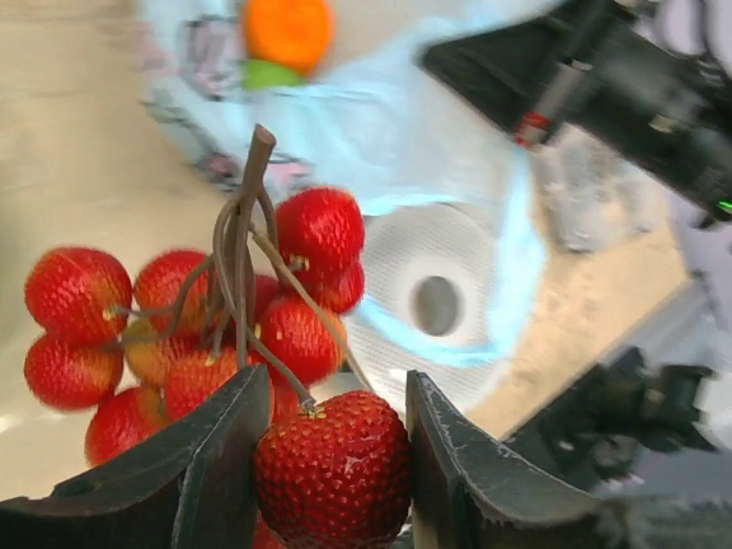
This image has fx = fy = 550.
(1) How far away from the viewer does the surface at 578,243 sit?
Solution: 665 millimetres.
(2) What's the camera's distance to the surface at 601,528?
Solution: 36 millimetres.
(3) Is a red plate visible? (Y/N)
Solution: N.
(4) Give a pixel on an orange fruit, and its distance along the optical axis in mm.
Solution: 287,23, 452 millimetres
